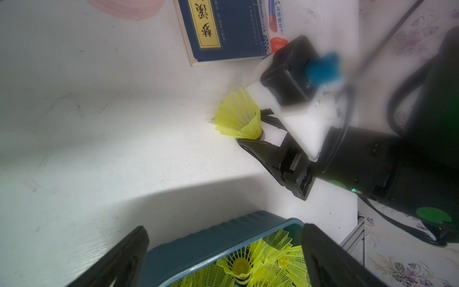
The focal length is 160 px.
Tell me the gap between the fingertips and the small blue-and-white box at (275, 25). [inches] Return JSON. {"answer_in": 10.9}
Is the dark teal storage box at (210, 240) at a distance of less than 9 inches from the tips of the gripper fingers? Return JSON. {"answer": true}
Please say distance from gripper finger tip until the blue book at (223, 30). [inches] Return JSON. {"answer_in": 8.3}
